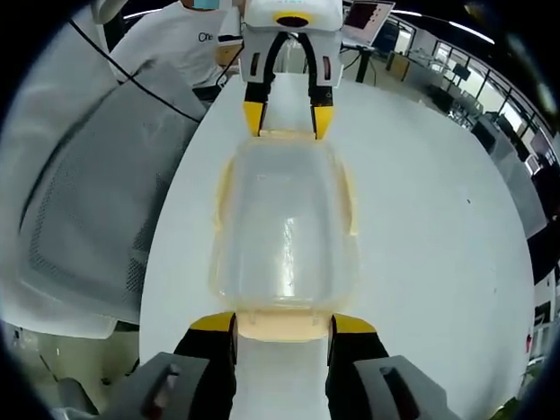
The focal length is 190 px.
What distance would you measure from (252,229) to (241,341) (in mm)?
126

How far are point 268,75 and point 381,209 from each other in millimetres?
223

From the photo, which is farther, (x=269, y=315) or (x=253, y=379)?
(x=253, y=379)

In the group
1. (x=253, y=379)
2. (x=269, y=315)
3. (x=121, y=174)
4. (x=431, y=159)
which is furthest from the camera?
(x=431, y=159)

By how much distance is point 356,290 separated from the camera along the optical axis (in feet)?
0.607

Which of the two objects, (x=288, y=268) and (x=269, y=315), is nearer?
(x=269, y=315)

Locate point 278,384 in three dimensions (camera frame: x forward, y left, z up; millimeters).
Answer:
(130, 2, -175)

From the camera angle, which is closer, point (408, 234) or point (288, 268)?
point (288, 268)

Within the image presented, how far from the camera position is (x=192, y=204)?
0.776 ft

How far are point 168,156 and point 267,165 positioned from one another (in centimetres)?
19.0

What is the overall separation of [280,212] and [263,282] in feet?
0.281

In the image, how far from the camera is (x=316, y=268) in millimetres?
198

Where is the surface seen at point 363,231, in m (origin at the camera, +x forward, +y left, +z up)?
(0.223, -0.106, -0.026)

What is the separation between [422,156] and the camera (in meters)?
0.319

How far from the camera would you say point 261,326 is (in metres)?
0.104

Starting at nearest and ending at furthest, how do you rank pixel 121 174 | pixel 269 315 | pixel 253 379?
1. pixel 269 315
2. pixel 253 379
3. pixel 121 174

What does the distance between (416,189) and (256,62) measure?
0.307 meters

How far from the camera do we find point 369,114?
0.384 m

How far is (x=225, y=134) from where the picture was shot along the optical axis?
31.6 cm

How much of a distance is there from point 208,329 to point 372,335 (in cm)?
8.0

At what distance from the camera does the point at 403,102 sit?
477 mm

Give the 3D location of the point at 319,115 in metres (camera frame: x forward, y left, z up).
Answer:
(0.180, -0.041, 0.100)

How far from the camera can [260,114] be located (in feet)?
0.604
